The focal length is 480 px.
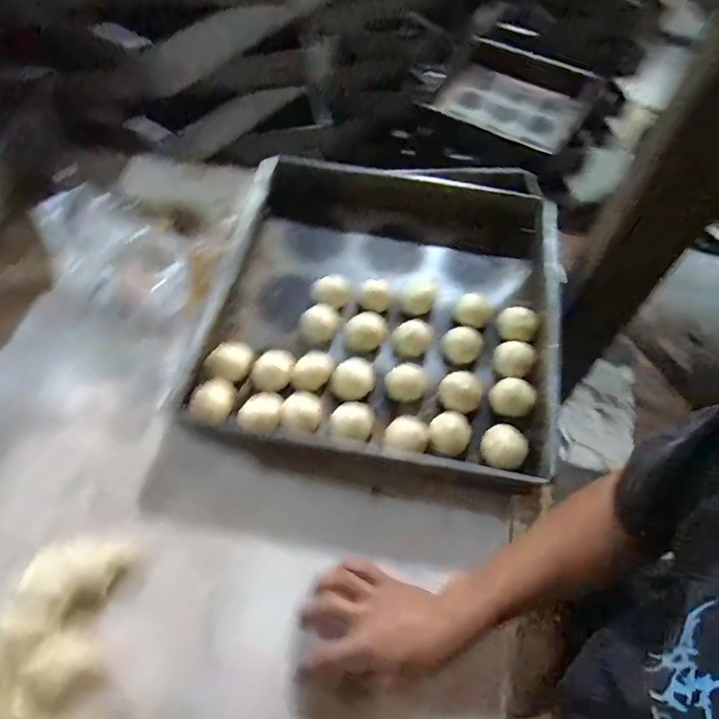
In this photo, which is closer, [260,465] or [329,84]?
[260,465]

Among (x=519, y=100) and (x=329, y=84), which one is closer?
(x=329, y=84)

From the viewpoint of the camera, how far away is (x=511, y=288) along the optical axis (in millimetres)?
689

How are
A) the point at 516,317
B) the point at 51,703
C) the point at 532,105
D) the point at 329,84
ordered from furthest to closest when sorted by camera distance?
the point at 532,105
the point at 329,84
the point at 516,317
the point at 51,703

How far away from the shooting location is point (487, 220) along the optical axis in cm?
73.6

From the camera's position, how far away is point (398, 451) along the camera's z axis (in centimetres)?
48.0

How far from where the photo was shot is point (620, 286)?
2.081ft

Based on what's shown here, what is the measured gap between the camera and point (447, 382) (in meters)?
0.561

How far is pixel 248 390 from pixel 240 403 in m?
0.018

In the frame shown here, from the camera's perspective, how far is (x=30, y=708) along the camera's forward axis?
0.398m

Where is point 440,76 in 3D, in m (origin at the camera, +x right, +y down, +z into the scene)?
(0.245, -0.860, 1.458)

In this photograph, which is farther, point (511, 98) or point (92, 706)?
point (511, 98)

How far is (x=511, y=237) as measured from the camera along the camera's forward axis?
0.756m

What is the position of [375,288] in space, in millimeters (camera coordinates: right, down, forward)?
(20, -92, 624)

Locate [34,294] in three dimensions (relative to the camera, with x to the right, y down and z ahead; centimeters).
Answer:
(-43.8, -8.8, 64.7)

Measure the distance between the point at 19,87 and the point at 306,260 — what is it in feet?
1.691

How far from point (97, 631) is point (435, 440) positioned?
0.373 metres

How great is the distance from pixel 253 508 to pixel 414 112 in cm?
128.5

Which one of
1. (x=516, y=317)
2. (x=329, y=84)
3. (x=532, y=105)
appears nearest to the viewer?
(x=516, y=317)

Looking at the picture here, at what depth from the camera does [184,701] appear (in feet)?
1.445

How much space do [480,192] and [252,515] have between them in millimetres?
535

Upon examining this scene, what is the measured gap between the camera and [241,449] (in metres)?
0.526

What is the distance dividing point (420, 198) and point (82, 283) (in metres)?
0.473
